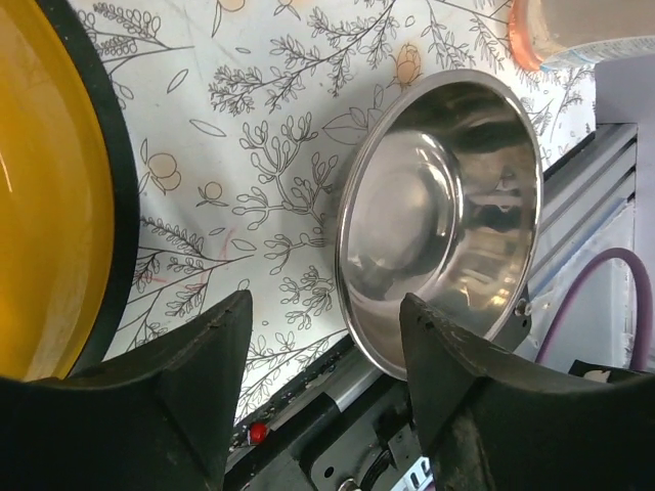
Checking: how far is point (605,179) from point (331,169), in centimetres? 30.4
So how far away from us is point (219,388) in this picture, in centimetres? 10.6
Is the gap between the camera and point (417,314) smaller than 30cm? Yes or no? yes
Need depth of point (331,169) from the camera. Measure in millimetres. 182
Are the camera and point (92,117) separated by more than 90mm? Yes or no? yes
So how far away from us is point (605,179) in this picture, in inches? 14.0
